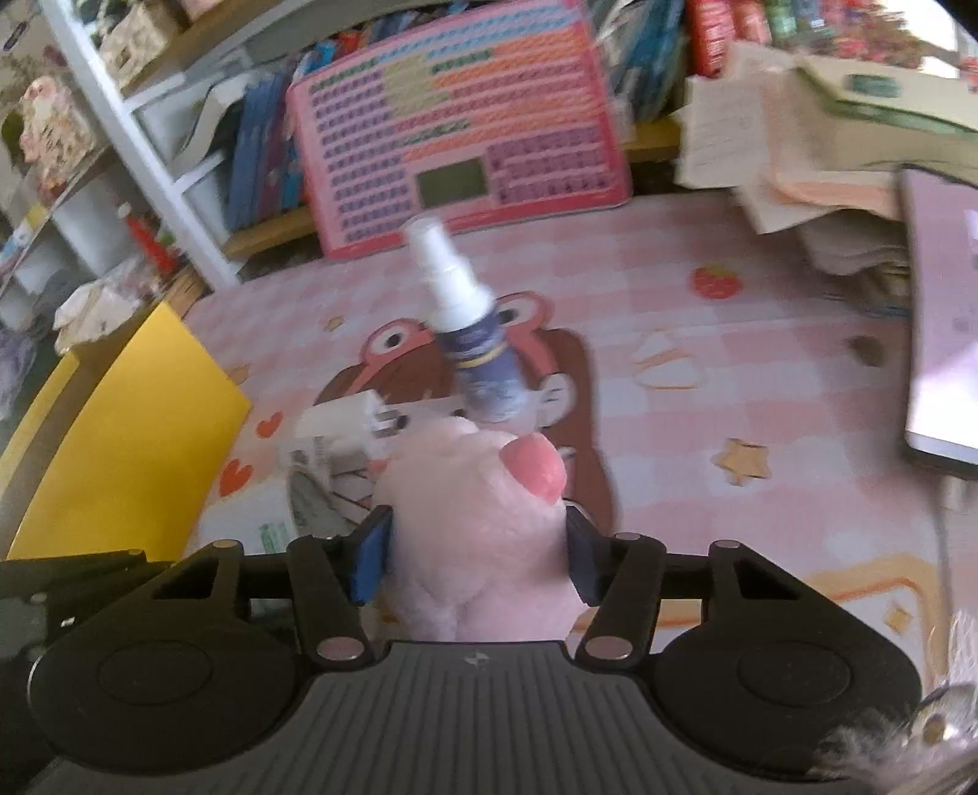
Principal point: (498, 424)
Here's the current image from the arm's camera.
Question: Output the position of the spray bottle relative to the camera: x, y, z in inches, axes x right, y up, z backward.
Answer: (-0.2, 1.5, -8.0)

Question: Using the camera axes x right, y up, z backward, what are the x, y, z coordinates of the pink plush toy in inches?
Answer: (0.0, -1.4, -4.3)

